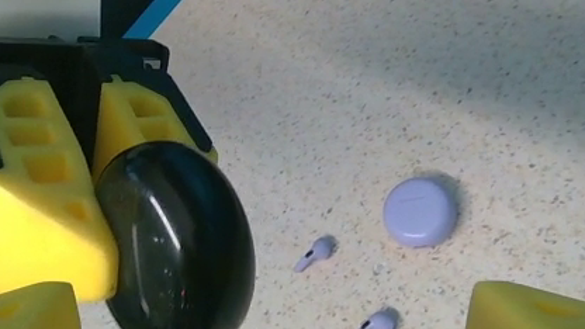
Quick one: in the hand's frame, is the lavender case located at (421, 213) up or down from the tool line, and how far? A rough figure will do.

The gripper should go 6 in down.

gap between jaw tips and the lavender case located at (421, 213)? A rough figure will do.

That's about 12 in.

